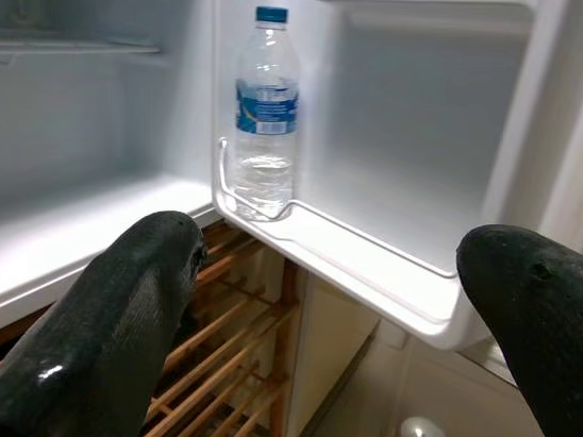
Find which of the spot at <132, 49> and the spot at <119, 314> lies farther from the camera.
The spot at <132, 49>.

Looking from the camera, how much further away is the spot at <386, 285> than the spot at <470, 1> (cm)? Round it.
11 centimetres.

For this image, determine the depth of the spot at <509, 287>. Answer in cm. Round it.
8 centimetres.

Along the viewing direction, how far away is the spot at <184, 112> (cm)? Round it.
55 centimetres.

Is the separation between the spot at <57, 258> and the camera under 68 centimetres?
Yes.

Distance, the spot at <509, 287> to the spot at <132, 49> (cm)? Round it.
54 centimetres.

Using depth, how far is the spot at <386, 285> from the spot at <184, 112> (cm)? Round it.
34 centimetres.

